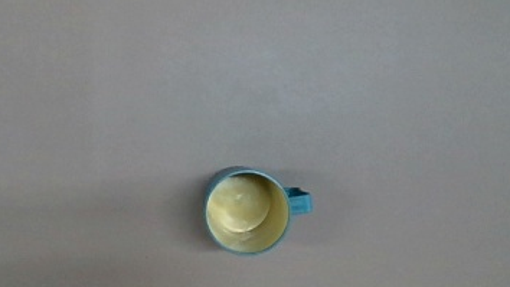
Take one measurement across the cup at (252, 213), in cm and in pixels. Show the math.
Real size: about 9.2 cm
Endpoints: (234, 252), (270, 175)
Size in pixels = sqrt((270 - 234)^2 + (252 - 175)^2) = 85 px
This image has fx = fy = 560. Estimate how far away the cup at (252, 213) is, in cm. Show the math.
Distance = focal length * real size / size in pixels = 560 * 9.2 / 85 = 60.6 cm
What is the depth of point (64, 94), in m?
0.619
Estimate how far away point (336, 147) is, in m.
0.624
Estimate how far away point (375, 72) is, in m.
0.622
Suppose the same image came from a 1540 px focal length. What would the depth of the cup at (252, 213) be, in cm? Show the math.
Distance = focal length * real size / size in pixels = 1540 * 9.2 / 85 = 166.7 cm
